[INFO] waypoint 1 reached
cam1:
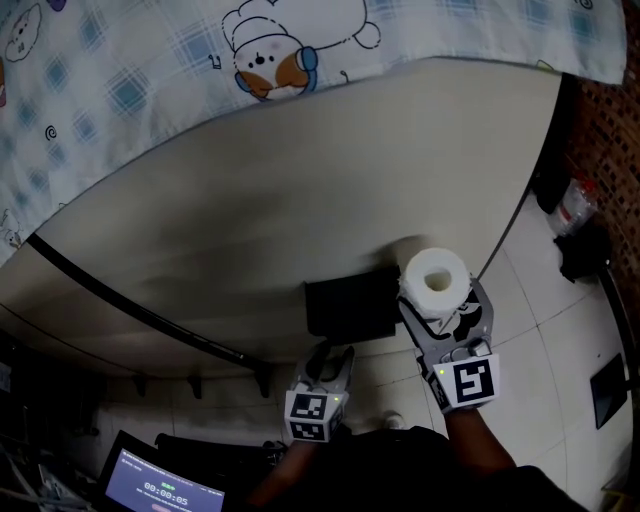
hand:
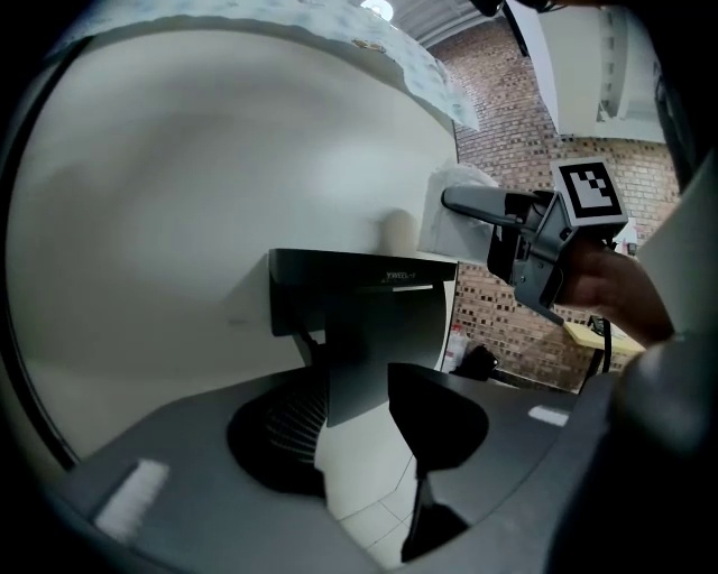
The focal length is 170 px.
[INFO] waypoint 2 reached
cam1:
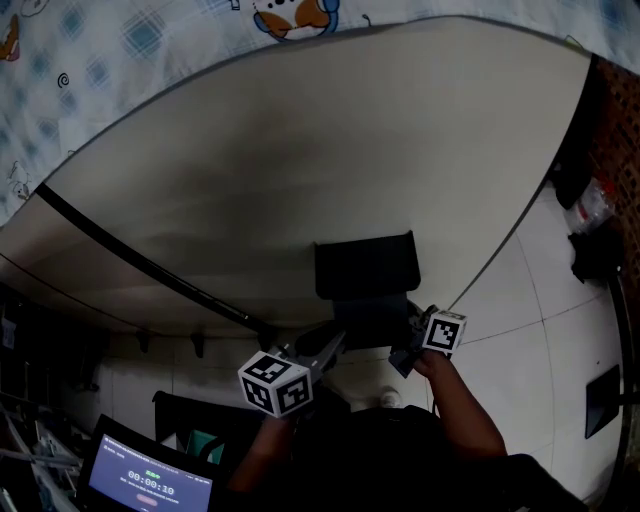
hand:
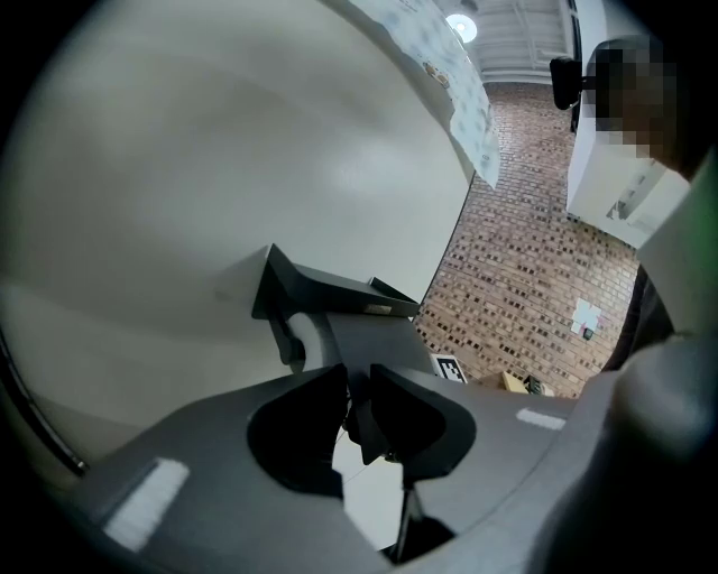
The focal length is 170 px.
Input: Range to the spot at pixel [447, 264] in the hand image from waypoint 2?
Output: roughly 206.7 cm
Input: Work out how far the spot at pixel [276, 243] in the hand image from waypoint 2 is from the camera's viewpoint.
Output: roughly 17.5 cm
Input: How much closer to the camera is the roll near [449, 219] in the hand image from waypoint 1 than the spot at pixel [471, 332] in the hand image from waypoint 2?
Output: 152.7 cm
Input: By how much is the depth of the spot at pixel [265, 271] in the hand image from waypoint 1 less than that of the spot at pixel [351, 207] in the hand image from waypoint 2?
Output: 5.7 cm
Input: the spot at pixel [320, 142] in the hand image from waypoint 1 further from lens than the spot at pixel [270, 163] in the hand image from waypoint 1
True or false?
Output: true
